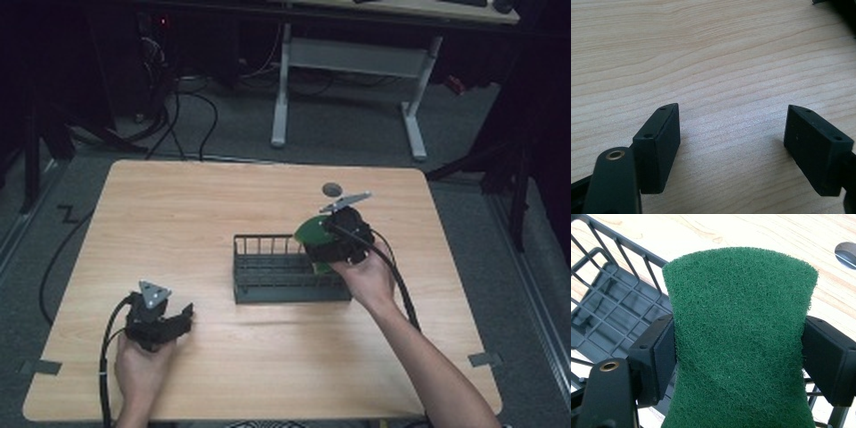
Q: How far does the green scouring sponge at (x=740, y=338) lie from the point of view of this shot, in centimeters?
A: roughly 7.9 cm
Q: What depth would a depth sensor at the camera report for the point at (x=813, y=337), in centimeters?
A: roughly 7.8 cm
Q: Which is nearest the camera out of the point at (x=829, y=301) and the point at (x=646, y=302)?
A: the point at (x=646, y=302)
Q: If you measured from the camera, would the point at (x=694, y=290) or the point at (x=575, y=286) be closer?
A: the point at (x=694, y=290)
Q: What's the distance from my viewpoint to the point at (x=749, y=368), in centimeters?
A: roughly 8.0 cm
